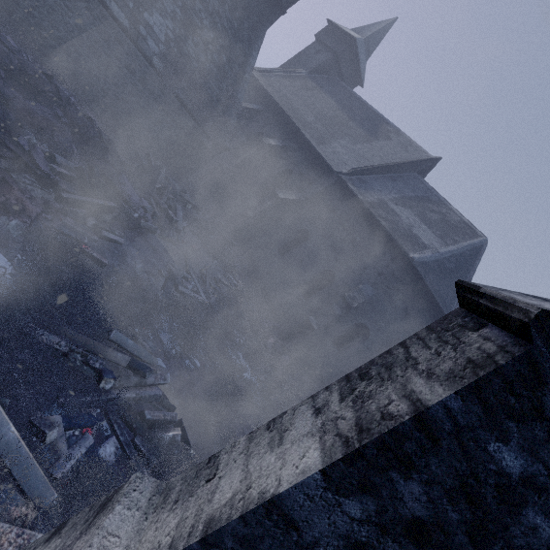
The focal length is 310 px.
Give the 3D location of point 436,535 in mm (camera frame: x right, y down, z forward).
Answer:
(757, 1218, 1498)

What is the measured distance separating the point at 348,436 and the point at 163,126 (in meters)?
14.6

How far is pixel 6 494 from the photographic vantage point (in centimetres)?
311

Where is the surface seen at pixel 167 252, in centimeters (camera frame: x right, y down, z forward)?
(-345, -74, 1003)

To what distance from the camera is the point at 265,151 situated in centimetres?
1862

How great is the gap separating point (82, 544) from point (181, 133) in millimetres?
14628

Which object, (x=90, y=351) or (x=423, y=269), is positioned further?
(x=423, y=269)

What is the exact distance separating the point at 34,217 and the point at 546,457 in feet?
24.0

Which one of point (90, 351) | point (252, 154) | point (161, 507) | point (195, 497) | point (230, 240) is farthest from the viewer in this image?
point (252, 154)

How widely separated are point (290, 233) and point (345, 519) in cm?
1583

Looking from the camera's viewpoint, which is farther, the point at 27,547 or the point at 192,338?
the point at 192,338

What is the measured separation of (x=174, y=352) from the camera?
735 cm

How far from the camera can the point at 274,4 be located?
15.9m

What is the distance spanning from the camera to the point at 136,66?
11.1m

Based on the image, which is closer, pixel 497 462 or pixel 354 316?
pixel 497 462

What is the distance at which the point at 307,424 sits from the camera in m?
1.82

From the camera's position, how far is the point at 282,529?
155 cm

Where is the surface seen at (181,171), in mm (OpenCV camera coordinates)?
(-4470, -5035, 14831)

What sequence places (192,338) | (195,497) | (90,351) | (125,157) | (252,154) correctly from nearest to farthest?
1. (195,497)
2. (90,351)
3. (192,338)
4. (125,157)
5. (252,154)

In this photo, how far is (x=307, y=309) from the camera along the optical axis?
1500 centimetres

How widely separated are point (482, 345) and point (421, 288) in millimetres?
13853

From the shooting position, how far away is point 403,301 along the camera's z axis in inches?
563

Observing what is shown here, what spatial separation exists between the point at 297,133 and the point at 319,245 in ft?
26.2
